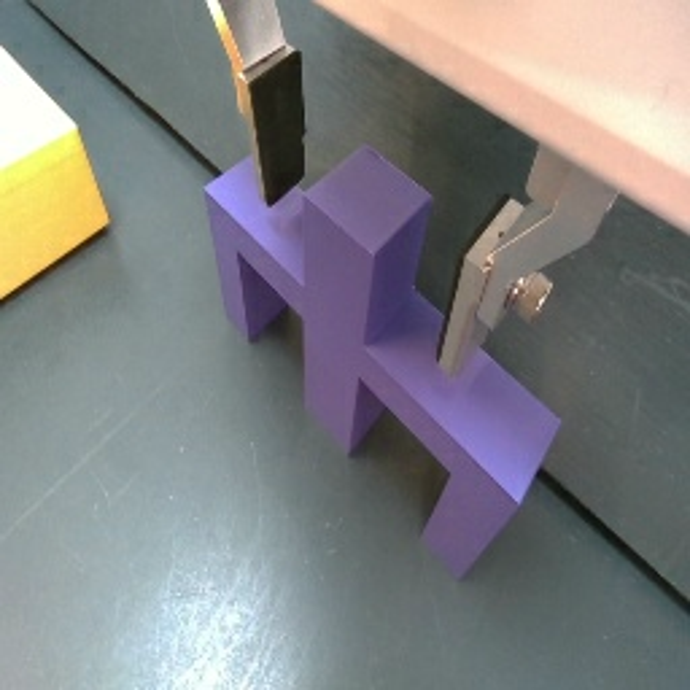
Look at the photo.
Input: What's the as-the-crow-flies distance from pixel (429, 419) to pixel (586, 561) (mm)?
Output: 108 mm
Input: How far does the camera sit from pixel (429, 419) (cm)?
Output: 14.0 cm
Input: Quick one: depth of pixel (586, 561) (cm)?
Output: 18.7 cm
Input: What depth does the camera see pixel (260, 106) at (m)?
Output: 0.147 m
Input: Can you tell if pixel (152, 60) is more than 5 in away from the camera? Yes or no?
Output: Yes
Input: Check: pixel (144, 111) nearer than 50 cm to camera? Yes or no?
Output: Yes
